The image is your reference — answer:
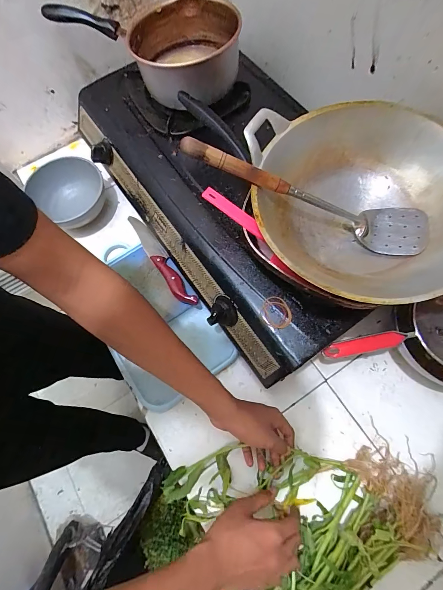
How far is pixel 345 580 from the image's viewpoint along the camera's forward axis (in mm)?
391

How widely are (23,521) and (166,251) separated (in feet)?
3.700

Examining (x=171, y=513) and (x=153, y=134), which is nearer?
(x=153, y=134)

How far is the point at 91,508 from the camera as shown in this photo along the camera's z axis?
116.0 cm

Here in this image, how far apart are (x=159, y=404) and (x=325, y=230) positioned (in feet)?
1.291

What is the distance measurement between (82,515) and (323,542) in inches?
43.64

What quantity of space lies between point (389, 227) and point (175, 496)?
533 mm

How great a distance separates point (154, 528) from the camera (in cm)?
74.9

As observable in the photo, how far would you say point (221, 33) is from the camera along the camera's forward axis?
1.769 feet

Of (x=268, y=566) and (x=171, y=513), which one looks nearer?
(x=268, y=566)

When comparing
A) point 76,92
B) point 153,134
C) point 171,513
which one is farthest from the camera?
point 171,513

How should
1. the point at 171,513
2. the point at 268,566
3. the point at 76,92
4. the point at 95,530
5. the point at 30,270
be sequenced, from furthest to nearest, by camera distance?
the point at 95,530
the point at 171,513
the point at 76,92
the point at 268,566
the point at 30,270

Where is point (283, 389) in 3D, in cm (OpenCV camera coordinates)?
(11.0, 16.8, 52.7)

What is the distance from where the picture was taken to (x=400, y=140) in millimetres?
420

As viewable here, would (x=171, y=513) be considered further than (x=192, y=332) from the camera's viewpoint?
Yes

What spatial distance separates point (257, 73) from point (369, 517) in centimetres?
81.0

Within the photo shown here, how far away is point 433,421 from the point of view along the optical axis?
50.1cm

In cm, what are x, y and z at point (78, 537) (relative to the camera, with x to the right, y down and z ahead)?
(-52.1, 88.7, 108.4)

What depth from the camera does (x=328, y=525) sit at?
44.0cm

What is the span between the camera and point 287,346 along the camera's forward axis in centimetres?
44.0

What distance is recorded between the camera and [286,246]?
406mm

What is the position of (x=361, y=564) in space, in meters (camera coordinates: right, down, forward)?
(0.190, 0.365, 0.403)

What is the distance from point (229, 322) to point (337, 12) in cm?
57.5
